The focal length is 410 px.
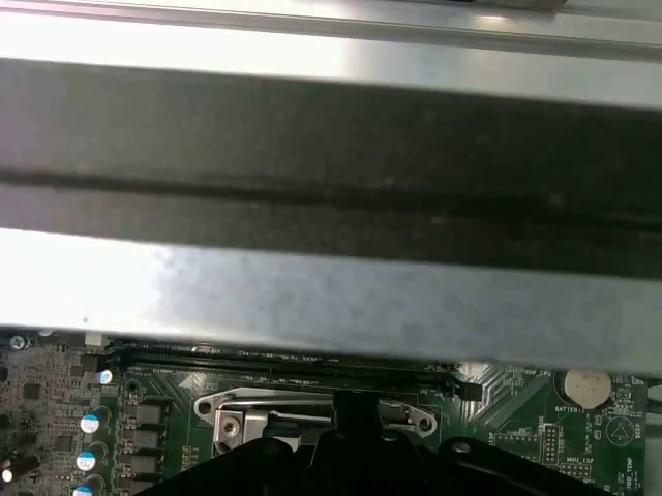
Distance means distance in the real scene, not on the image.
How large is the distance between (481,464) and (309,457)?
4.3cm

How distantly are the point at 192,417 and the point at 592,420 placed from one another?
171 millimetres

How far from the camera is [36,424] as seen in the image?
17.2 cm

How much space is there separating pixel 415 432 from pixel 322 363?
0.05 meters

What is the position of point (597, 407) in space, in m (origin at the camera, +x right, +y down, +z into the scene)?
(0.116, 0.067, 0.175)

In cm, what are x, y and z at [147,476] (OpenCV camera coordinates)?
(-7.5, 9.2, 16.7)

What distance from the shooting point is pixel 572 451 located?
0.17 m

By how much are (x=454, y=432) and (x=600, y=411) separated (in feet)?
0.21

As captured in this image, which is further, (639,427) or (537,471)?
(639,427)

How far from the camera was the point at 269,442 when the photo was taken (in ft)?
0.34

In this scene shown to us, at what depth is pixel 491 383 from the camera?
173mm

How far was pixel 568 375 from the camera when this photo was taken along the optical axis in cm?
17.0

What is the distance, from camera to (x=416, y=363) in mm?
172

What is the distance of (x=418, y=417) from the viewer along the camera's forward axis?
17.2 centimetres

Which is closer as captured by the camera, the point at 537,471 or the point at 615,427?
the point at 537,471

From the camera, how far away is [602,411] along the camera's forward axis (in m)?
0.17
